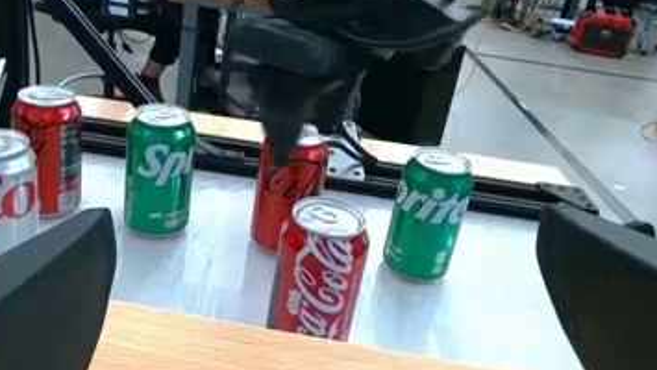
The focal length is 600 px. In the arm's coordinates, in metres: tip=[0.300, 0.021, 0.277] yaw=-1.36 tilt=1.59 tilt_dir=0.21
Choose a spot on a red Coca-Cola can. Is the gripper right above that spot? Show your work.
Red Coca-Cola can: pixel (324, 235)
Going straight down, the gripper lands: below the picture
Gap right in the picture ≈ 0.046 m
Gap up in the picture ≈ 0.282 m
Picture right, in the arm's axes = (cos(yaw), sin(yaw)) = (cos(-1.36), sin(-1.36)) = (0.209, -0.978)
Picture up, in the arm's axes = (-sin(yaw), cos(yaw)) = (0.978, 0.209)
Move = gap right × picture right + gap up × picture up = 0.046 × (0.209, -0.978) + 0.282 × (0.978, 0.209) = (0.285, 0.014) m
Goal = tip + move = (0.300, 0.021) + (0.285, 0.014) = (0.585, 0.035) m
Distance to move = √(0.285² + 0.014²) = 0.285 m
Lined up (within 0.02 m)? 0.285 ≥ 0.02, so no
